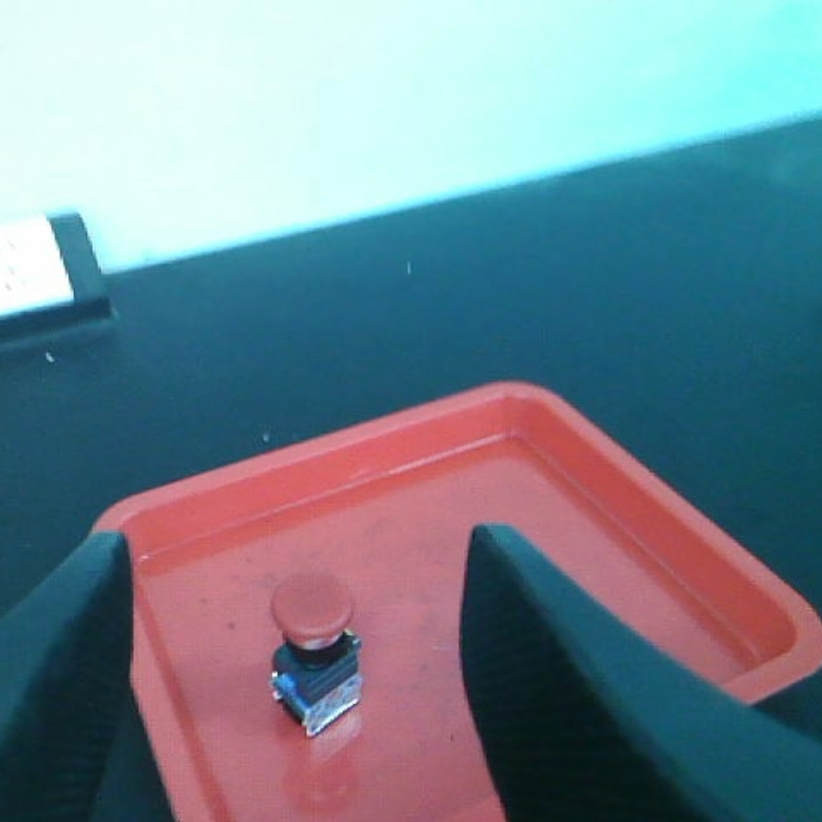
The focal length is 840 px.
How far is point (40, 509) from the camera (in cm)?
56.3
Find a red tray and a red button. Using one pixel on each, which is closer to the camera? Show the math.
Red tray: pixel (375, 504), depth ≈ 55.0 cm
Red button: pixel (310, 603), depth ≈ 38.9 cm
Depths: 38.9 < 55.0
Closer to the camera: red button
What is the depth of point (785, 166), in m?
0.991
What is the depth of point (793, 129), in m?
1.085
